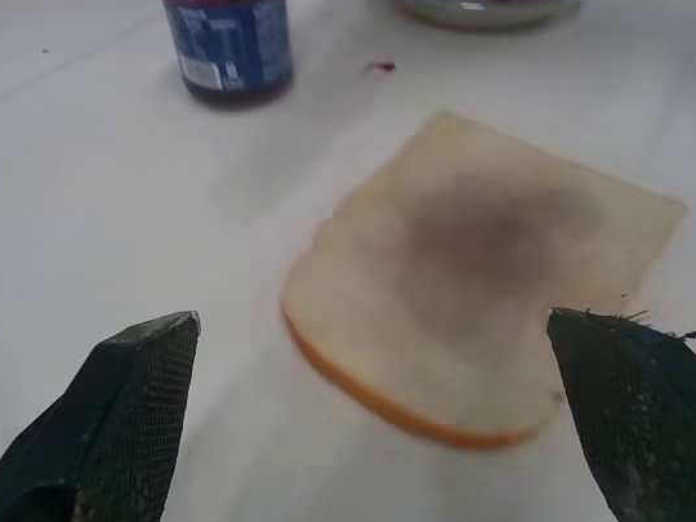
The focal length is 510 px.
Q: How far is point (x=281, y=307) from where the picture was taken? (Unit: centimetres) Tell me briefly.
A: It's roughly 18.4 cm from the lens.
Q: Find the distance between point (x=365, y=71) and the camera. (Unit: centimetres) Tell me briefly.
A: It's about 28.6 cm away.
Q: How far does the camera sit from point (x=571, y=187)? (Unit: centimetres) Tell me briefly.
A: Somewhere near 20.8 cm.
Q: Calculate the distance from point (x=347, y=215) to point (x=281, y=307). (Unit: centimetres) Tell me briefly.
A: My estimate is 4.4 cm.
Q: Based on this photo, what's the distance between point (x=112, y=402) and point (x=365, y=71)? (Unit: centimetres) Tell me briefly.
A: I'd say 25.6 cm.
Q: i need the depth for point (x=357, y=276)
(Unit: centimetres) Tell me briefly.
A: About 18.0 cm.
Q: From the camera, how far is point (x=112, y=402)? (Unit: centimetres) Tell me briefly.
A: Maybe 6.4 cm.
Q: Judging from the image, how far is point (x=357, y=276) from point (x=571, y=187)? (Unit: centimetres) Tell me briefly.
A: My estimate is 9.6 cm.
